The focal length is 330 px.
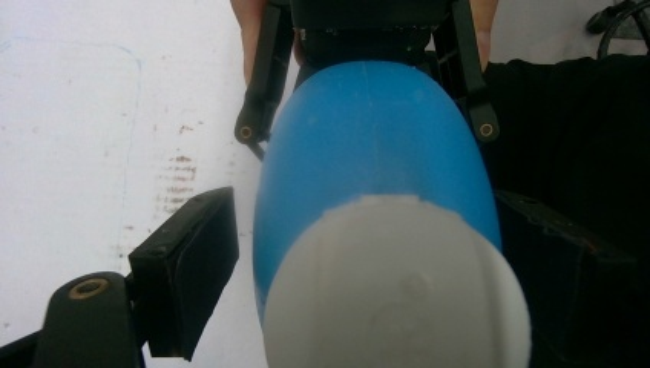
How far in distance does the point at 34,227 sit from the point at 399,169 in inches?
17.84

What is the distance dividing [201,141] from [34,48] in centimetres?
22.1

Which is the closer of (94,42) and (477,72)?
(477,72)

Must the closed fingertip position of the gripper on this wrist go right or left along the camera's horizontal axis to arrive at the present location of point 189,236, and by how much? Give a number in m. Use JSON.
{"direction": "left", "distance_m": 0.043}

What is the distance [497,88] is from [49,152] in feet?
1.795

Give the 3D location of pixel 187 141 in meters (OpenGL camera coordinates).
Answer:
(-0.150, 0.047, -0.362)

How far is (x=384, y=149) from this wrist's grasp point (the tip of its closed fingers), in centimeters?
4.5

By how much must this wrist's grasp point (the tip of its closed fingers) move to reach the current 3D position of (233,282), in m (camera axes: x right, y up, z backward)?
(-0.107, -0.098, -0.242)

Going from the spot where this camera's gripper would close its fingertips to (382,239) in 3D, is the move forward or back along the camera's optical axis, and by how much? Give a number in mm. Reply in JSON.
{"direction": "back", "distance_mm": 54}

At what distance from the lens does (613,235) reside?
0.308 meters

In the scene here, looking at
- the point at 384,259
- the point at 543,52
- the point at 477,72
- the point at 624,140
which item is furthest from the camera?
the point at 543,52

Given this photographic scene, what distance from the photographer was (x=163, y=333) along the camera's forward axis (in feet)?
0.245

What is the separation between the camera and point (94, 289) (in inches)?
2.73

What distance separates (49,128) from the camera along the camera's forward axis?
1.210 feet

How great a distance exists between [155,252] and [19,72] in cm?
45.2

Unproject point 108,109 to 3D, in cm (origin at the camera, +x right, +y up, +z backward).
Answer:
(-24.1, 8.3, -36.7)

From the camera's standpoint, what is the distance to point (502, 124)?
433mm

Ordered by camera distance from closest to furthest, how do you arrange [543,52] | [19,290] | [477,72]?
1. [477,72]
2. [19,290]
3. [543,52]

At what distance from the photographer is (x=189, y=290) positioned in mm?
78

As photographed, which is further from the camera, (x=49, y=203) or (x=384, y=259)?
(x=49, y=203)

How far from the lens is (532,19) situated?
3.233ft

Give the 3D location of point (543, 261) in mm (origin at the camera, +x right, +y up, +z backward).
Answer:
(52, -18, -79)

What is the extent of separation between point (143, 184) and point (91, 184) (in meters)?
0.060

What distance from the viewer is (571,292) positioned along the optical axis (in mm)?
72

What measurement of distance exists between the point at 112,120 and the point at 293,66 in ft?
0.686

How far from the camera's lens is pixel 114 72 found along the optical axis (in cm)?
36.8

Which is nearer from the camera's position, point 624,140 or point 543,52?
point 624,140
